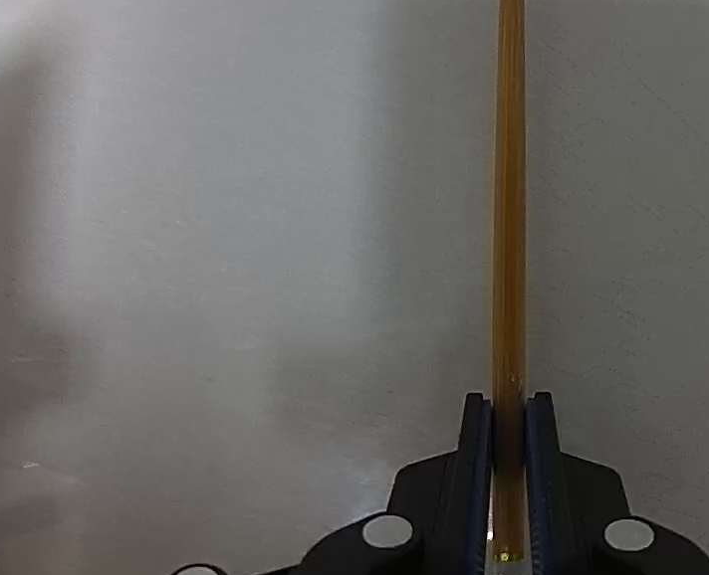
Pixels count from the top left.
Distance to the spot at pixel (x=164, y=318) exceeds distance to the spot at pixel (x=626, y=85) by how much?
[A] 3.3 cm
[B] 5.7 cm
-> A
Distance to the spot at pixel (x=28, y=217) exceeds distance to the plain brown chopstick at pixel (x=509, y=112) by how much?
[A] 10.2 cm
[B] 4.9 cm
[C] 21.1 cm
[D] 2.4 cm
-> B
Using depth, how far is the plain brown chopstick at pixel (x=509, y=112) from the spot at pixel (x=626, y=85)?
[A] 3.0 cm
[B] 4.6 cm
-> A
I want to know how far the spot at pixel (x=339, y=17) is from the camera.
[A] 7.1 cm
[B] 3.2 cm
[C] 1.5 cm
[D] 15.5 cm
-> D
